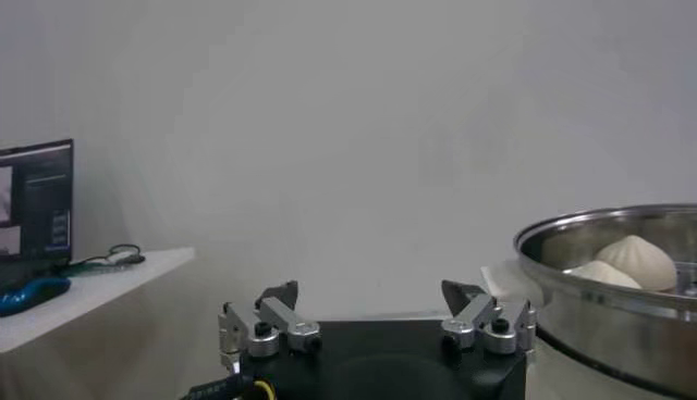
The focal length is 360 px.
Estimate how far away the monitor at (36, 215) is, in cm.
74.5
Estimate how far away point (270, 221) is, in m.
0.757
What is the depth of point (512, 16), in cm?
62.1
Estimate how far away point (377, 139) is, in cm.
69.3
